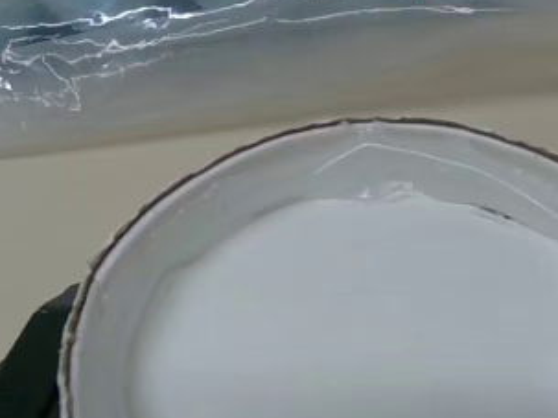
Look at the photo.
Taking 10cm as the threshold, is the upturned paper cup at [385, 389] beyond it from the camera? (Y/N)
Answer: N
Looking at this photo, what's the depth of pixel [420, 168]?
Answer: about 7.7cm
How far away from the viewer does pixel [277, 319] sit?
Answer: about 6.9cm
From the camera's point of view, is pixel [34, 11] more than 11cm away? (Y/N)
Answer: Y
Estimate, in the real 3D scene, the distance from the upturned paper cup at [385, 389] to pixel [271, 247].
Answer: about 1.9cm
Say the depth of pixel [96, 91].
Answer: about 22.2cm
